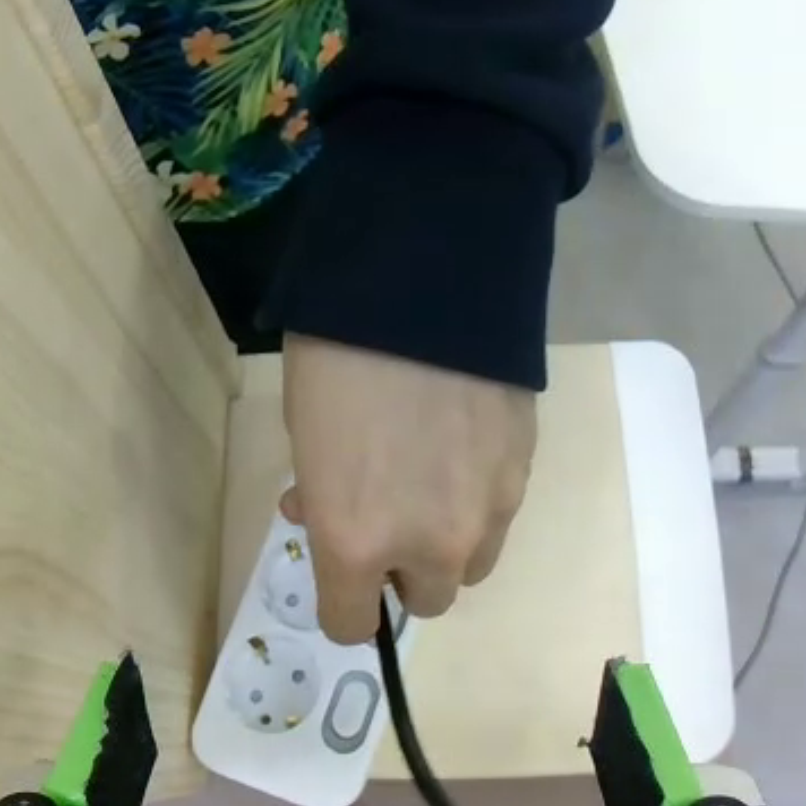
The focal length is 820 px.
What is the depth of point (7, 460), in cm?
17.5
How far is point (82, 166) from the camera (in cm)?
21.2
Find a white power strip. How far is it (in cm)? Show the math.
Pixel: (288, 727)
Opposite edges: (227, 637), (383, 694)
Size in the image = √((383 - 227)² + (694 - 637)²) = 166 px
Real size ≈ 6.5 cm
Depth = focal length × real size / size in the image = 820 × 6.5 / 166 = 32.1 cm
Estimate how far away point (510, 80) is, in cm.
21.1
